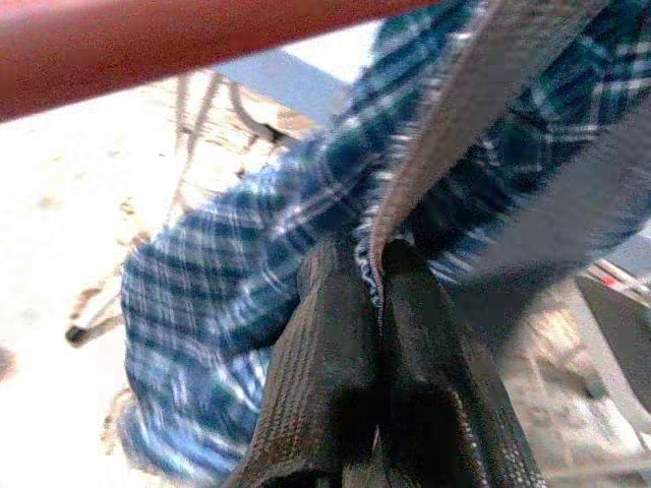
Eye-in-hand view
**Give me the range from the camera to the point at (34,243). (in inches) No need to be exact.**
34

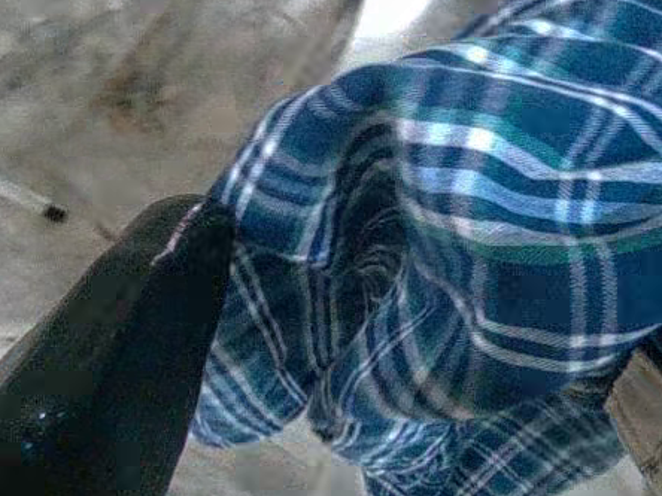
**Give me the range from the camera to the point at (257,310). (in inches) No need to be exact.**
4

